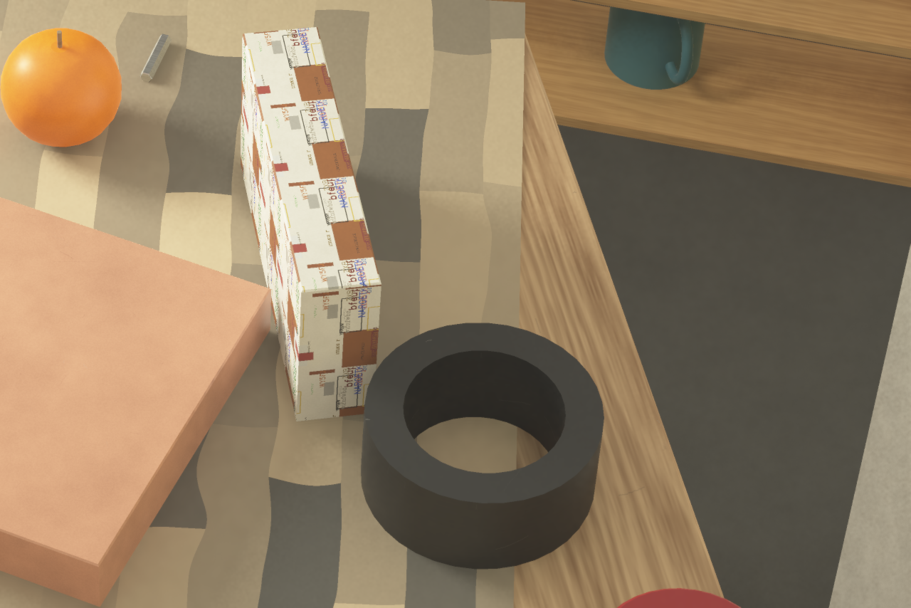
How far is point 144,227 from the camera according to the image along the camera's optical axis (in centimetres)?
171.3

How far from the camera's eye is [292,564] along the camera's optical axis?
157.1cm

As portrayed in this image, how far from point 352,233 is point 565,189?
194 millimetres

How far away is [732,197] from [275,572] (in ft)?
4.62

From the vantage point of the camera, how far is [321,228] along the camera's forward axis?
1.59m

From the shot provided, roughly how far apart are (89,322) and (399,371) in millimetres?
155

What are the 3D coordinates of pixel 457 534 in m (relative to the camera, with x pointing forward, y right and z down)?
(1.558, 0.001, 0.106)

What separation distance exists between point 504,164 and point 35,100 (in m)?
0.24

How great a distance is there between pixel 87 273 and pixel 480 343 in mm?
198

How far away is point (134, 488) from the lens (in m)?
1.56

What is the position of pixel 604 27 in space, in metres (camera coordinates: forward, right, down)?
(3.043, 0.134, -0.249)

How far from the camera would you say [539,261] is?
171.5 centimetres

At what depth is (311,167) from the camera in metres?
1.62

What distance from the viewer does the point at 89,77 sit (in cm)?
171.3

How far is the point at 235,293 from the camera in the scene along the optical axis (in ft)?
5.39

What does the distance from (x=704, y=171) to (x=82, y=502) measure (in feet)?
4.78

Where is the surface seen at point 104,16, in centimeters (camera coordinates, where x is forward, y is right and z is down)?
(181.9, -18.8, -15.4)

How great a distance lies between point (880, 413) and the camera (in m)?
2.15
